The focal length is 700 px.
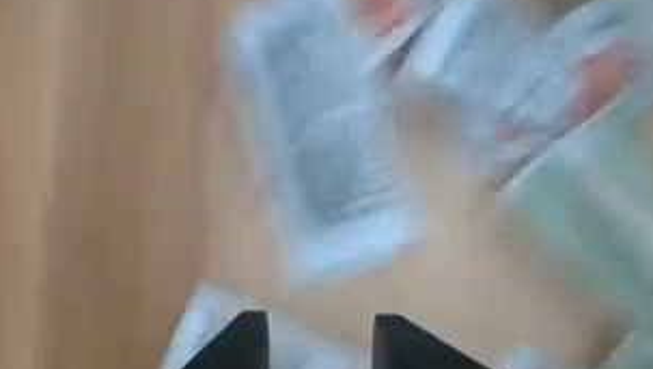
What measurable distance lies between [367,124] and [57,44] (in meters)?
0.076

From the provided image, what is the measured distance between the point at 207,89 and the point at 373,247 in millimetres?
55

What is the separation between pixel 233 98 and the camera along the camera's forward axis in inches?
6.58

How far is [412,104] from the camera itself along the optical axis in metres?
0.175

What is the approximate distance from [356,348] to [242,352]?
8.2cm

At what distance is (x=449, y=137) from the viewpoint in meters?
0.175

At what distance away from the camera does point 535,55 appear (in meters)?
0.174

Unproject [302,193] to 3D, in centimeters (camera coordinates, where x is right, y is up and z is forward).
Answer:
(-0.6, -0.2, 16.7)

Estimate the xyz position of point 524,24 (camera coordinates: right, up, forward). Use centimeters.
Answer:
(4.9, 4.0, 18.2)

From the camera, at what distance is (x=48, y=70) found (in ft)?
0.523

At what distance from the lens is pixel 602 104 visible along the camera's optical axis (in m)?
0.172

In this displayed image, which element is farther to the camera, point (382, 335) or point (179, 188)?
point (179, 188)

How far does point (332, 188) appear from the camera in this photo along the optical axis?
0.168 meters

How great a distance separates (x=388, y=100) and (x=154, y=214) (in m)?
0.063

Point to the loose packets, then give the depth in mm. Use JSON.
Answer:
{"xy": [468, 70], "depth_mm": 170}

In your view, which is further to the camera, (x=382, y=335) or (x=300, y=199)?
(x=300, y=199)

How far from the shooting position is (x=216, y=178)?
164 millimetres
